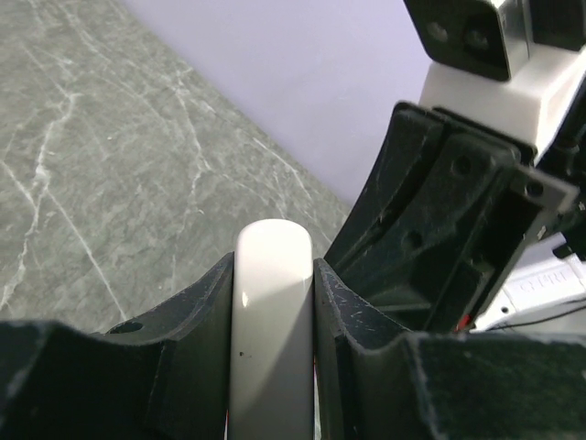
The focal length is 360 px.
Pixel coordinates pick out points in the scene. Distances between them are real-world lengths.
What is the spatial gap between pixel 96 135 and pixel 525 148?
1.576 feet

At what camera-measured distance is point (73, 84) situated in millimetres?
484

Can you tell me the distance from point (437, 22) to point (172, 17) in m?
0.68

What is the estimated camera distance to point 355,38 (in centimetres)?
57.5

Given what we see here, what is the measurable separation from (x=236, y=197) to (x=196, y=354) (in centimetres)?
47.5

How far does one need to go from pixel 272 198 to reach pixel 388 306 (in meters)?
0.45

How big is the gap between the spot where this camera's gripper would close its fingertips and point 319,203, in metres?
0.52

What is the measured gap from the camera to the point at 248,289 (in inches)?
4.67

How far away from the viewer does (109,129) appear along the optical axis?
477mm

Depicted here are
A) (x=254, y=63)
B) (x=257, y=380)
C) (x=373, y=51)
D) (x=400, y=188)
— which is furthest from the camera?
(x=254, y=63)

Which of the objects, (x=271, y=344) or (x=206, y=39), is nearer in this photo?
(x=271, y=344)

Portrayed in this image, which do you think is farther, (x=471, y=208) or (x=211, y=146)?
(x=211, y=146)

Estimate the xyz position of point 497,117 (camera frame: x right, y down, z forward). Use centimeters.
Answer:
(8.0, -4.1, 13.8)

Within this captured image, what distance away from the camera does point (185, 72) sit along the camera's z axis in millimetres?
648

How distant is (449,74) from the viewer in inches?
5.95

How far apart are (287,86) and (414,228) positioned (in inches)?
22.88

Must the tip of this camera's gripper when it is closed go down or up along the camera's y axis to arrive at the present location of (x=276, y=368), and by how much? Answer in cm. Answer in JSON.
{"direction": "down", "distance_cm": 2.8}

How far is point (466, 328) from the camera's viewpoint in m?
0.17

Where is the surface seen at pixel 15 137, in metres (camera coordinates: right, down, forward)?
(-0.309, -0.094, 0.396)

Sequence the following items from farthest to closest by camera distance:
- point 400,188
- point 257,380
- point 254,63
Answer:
point 254,63 > point 400,188 > point 257,380

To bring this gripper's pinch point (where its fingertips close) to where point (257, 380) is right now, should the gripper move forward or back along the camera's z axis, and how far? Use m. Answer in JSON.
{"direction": "back", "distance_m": 0.038}

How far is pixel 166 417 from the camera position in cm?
6.6

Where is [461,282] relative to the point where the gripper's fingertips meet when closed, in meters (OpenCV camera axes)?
(0.079, 0.008, 0.004)

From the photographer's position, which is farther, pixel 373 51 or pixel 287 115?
pixel 287 115

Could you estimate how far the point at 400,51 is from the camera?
563 millimetres

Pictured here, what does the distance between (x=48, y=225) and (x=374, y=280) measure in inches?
14.10

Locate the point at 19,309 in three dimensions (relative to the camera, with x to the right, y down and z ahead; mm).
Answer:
(-240, 77, 312)
